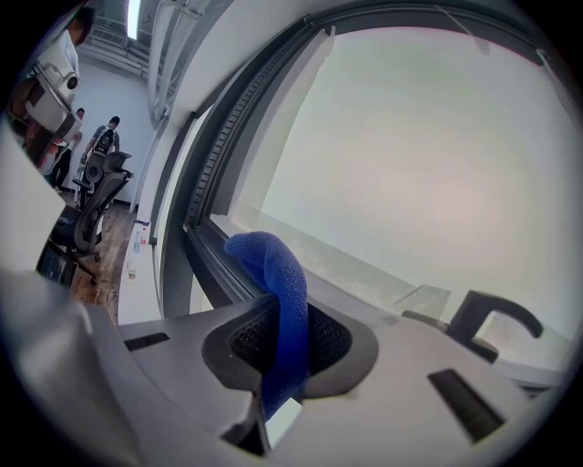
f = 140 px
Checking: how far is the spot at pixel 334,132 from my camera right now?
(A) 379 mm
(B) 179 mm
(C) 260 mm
(B) 179 mm
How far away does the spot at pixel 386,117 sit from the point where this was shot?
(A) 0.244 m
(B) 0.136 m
(B) 0.136 m
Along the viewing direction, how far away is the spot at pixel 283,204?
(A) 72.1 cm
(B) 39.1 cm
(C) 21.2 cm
(C) 21.2 cm
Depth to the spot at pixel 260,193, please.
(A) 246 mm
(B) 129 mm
(A) 246 mm
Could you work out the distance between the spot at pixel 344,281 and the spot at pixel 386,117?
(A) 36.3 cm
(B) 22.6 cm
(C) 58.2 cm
(B) 22.6 cm
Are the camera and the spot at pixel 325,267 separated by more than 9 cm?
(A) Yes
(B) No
(A) Yes
